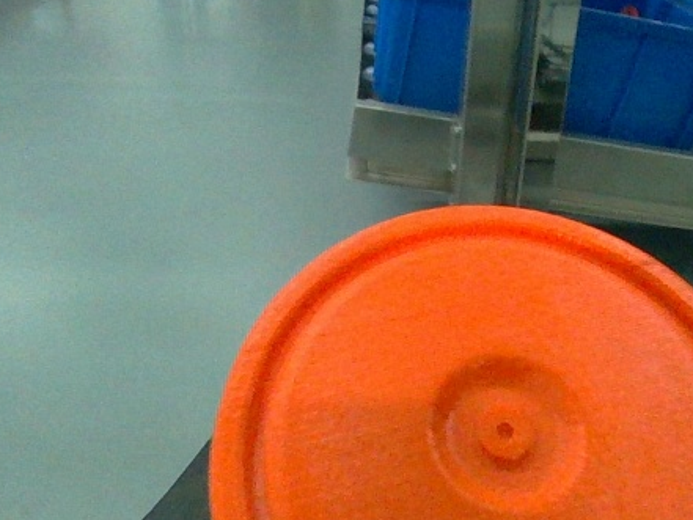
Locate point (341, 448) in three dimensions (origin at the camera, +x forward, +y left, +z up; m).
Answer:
(0.071, 0.001, -0.021)

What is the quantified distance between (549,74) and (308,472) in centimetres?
64.4

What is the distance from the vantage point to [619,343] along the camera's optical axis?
6.9cm

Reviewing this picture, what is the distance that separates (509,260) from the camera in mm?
71

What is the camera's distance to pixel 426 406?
0.237ft

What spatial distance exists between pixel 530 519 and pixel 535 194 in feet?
2.233

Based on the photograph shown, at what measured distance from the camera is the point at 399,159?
2.710 feet

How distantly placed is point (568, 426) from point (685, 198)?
0.895 metres

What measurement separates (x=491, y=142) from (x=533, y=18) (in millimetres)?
159

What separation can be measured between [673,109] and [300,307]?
0.892 m

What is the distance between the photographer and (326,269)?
72mm

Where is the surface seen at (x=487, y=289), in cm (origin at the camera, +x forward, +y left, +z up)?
(7.1, -1.6, -0.3)

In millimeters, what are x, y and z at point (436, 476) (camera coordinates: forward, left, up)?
(71, -10, -24)

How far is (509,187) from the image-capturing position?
2.512ft

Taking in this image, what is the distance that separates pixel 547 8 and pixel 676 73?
0.295 metres

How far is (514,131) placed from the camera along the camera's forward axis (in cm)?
70.4

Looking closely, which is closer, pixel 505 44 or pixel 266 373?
pixel 266 373

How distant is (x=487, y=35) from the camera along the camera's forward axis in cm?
67.4

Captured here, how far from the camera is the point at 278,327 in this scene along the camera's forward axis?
72mm
